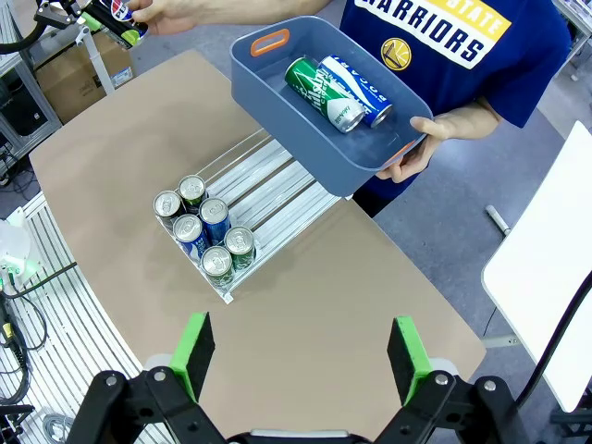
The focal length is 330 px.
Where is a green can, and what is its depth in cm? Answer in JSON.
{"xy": [321, 92], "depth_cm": 47.2}
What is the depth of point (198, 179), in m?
0.611
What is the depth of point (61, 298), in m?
0.726
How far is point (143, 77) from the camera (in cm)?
83.7
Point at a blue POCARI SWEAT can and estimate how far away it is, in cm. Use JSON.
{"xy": [188, 230], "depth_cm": 55.4}
